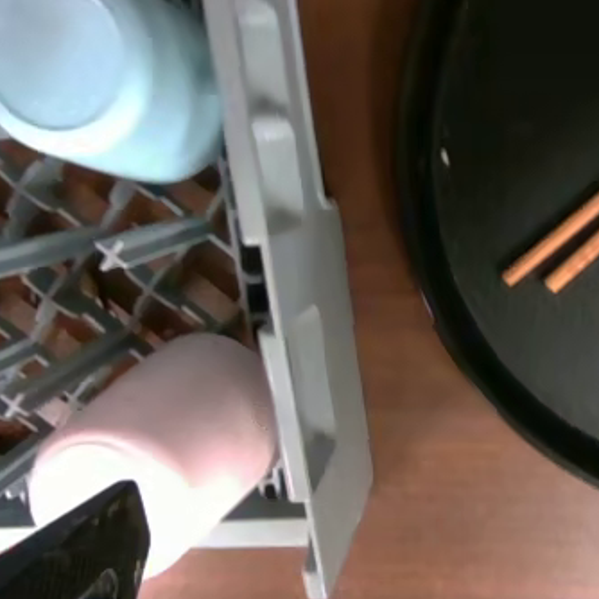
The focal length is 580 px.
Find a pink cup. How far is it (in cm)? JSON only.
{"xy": [158, 451], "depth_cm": 18.5}
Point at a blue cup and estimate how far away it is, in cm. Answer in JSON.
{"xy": [78, 70], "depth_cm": 17.2}
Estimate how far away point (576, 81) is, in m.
0.260
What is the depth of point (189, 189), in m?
0.279
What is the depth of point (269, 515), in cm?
29.7
